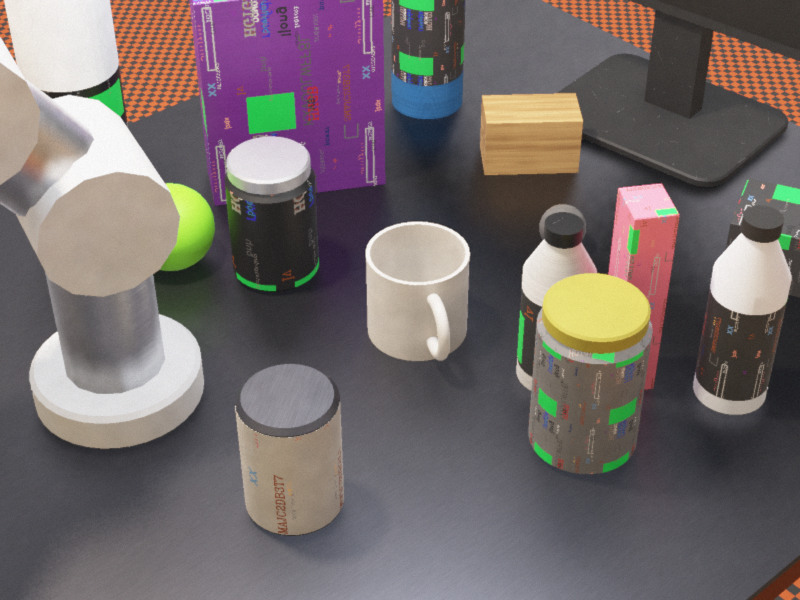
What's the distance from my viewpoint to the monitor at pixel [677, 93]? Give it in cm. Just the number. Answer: 145.2
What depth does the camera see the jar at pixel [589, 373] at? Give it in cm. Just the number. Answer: 100.8
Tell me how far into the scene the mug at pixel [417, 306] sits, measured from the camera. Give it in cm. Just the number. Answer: 114.5
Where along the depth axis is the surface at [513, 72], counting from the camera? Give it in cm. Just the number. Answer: 155.3
